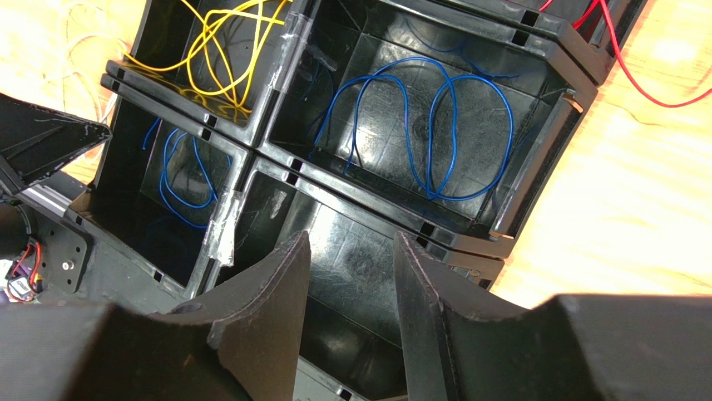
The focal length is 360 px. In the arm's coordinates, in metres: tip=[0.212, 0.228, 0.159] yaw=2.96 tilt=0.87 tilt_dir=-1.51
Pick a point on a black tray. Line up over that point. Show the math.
Black tray: at (119, 210)
Spot straight below the gripper: (382, 222)
Gap right in the picture ~ -0.240 m
Gap up in the picture ~ 0.001 m
Picture right, in the arm's axes = (cos(yaw), sin(yaw)) = (cos(2.96), sin(2.96)) = (-0.984, 0.181)
Picture up, in the arm's axes = (-sin(yaw), cos(yaw)) = (-0.181, -0.984)
Move = gap right * picture right + gap up * picture up = -0.240 * (-0.984, 0.181) + 0.001 * (-0.181, -0.984) = (0.236, -0.044) m
New position = tip + move = (0.212, 0.228) + (0.236, -0.044) = (0.448, 0.184) m
Length of the move = sqrt(0.236**2 + (-0.044)**2) = 0.240 m
Lined up before the move (within 0.02 m)? 0.240 >= 0.02, so no
